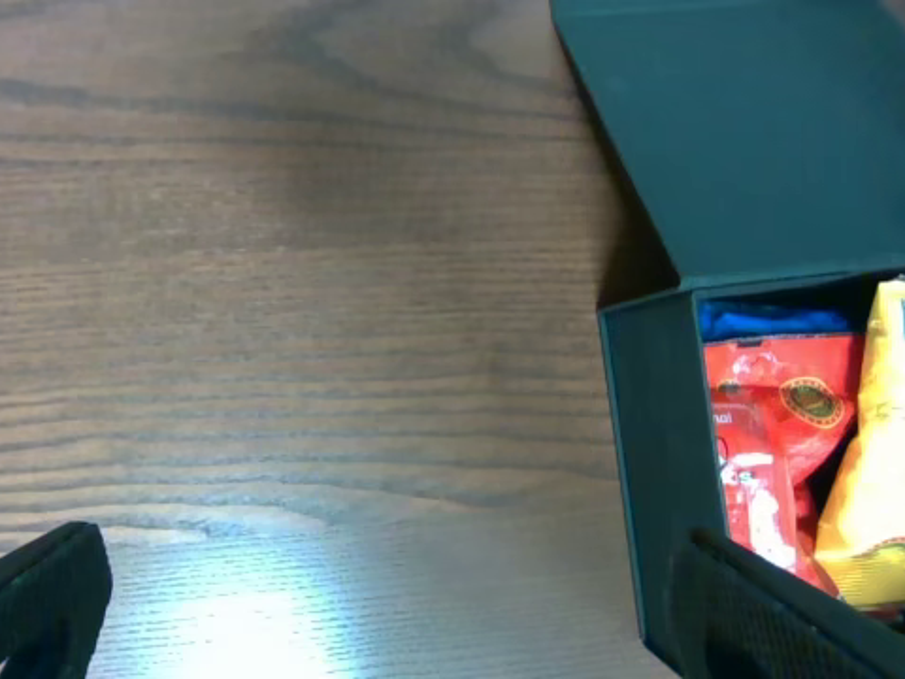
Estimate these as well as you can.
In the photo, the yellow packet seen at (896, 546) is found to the right of the gripper.
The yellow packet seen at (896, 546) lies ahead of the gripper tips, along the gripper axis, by 14.7 centimetres.
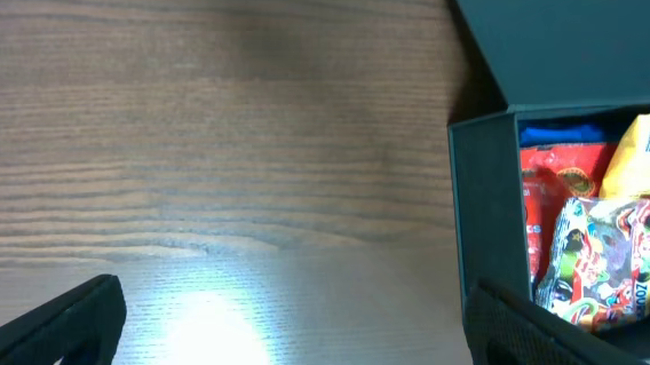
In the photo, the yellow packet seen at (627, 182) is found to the right of the gripper.
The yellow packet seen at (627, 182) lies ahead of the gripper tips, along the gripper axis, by 17.0 centimetres.
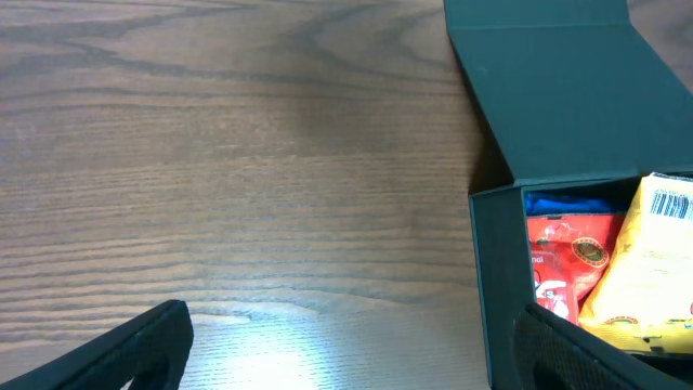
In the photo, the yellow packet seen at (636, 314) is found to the right of the gripper.
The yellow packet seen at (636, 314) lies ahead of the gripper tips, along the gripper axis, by 14.3 centimetres.
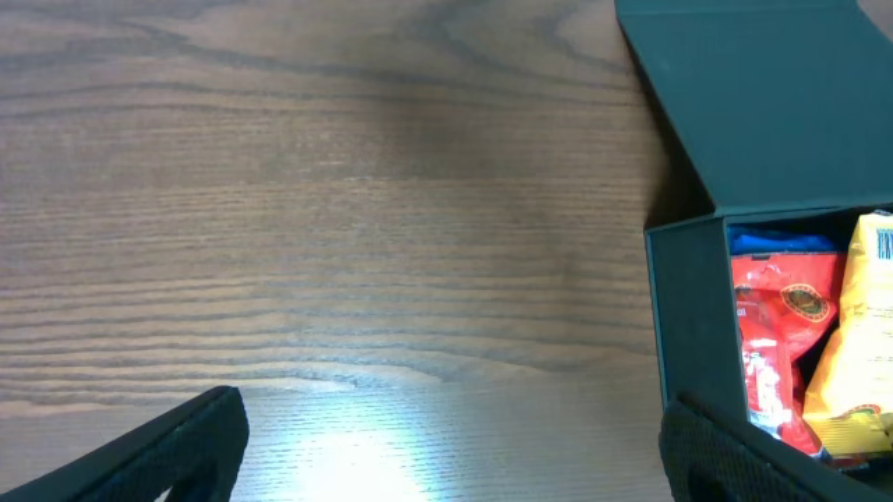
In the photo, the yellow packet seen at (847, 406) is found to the right of the gripper.
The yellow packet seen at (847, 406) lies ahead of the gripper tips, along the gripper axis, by 14.0 centimetres.
